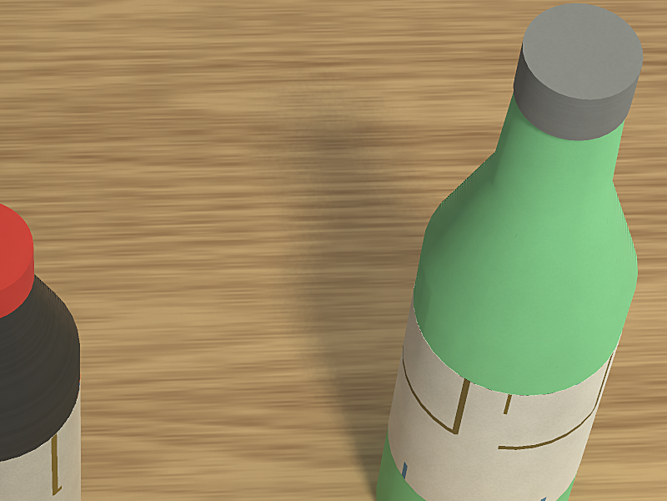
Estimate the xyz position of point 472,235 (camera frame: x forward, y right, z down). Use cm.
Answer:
(69.6, 3.7, -0.4)

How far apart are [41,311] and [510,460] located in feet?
0.483

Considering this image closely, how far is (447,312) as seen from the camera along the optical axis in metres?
0.711

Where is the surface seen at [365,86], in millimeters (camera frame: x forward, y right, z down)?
(925, 11, -58)

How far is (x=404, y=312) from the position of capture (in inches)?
34.40

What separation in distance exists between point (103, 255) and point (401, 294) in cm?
10.1

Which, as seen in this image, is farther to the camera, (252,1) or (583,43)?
(252,1)

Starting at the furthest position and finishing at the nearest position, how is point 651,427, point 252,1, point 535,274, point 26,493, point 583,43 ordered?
point 252,1, point 651,427, point 26,493, point 535,274, point 583,43

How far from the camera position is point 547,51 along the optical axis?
64.4cm

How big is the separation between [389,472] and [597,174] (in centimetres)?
17.0

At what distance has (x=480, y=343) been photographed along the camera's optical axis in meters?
0.709

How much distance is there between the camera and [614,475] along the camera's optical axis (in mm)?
846

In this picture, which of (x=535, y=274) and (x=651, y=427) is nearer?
(x=535, y=274)

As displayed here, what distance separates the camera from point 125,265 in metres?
0.876

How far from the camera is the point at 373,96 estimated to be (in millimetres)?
923

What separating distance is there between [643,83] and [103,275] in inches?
8.23

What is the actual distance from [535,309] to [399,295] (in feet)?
0.601

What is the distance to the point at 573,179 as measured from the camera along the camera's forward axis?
665 millimetres

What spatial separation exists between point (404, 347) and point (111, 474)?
0.407ft

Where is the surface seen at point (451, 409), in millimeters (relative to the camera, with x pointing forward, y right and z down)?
(742, 33, 45)

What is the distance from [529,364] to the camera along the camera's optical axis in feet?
2.334

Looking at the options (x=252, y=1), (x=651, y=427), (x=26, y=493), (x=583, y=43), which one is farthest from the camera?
(x=252, y=1)

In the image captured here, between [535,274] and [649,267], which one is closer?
[535,274]
